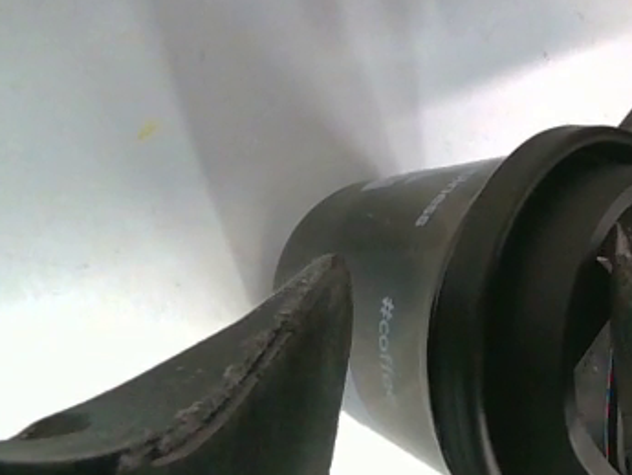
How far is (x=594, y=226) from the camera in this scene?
141 millimetres

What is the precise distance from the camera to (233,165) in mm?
223

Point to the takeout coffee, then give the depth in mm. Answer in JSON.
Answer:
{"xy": [411, 259], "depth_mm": 166}

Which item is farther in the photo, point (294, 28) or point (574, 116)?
point (574, 116)

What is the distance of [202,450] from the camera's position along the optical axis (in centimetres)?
7.8

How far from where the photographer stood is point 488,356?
145mm

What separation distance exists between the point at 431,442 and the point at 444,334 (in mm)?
24

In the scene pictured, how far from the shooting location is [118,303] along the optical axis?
0.210 metres

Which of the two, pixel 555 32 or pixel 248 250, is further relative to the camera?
pixel 555 32

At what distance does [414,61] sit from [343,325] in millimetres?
130

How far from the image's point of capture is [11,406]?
0.657 ft

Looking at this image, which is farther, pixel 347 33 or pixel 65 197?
pixel 347 33

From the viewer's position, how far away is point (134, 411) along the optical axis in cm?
8.4

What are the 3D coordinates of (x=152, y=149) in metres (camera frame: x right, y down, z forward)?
(-0.040, -0.023, 0.212)

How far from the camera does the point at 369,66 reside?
0.794ft

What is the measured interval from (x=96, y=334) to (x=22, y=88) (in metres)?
0.061

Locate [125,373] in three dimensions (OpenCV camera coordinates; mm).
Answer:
(-45, 33, 213)
